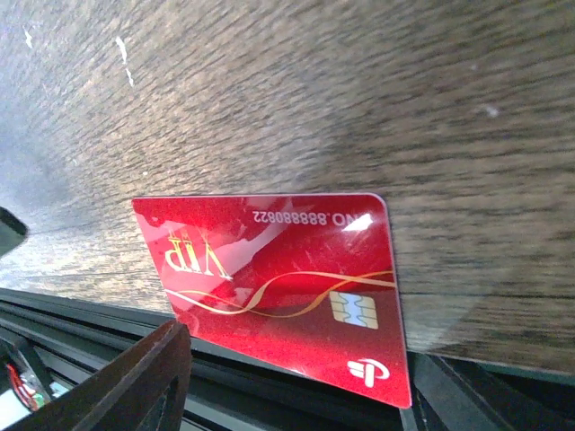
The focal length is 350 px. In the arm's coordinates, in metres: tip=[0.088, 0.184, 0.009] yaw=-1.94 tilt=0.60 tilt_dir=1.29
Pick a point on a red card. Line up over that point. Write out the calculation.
Red card: pixel (280, 278)
Where the gripper would land: (292, 340)
Offset right in the image ≈ -0.003 m
Offset up in the image ≈ 0.020 m
Image right, in the arm's axes = (cos(yaw), sin(yaw)) = (cos(-1.94), sin(-1.94)) = (-0.361, -0.933)
Image up, in the arm's axes = (-sin(yaw), cos(yaw)) = (0.933, -0.361)
Move = offset right × image right + offset up × image up = -0.003 × (-0.361, -0.933) + 0.020 × (0.933, -0.361) = (0.020, -0.004) m
Goal = tip + move = (0.088, 0.184) + (0.020, -0.004) = (0.108, 0.180) m
Distance to move = √(0.020² + (-0.004)²) = 0.02040 m
Already lined up (within 0.02 m)? 0.02040 ≥ 0.02, so no
